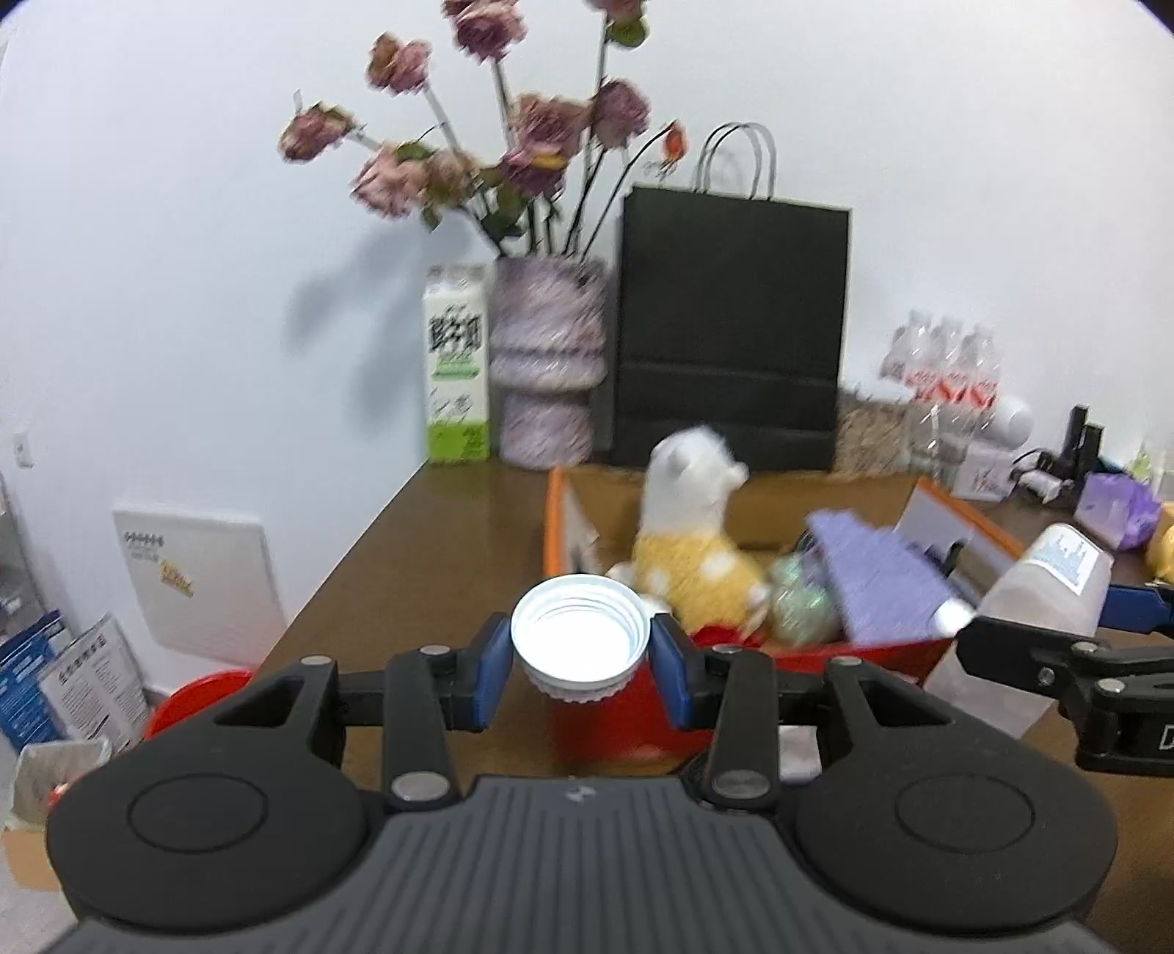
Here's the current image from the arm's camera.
**With pixel x increasing to the right, is the image centre's x minus the purple cloth at (890, 591)'s x-coordinate negative or positive? Answer in JSON.**
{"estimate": "negative"}

**Which thirds line would the purple cloth at (890, 591) have to cross the centre of the frame to reach: right or left? Answer in JSON.**
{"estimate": "left"}

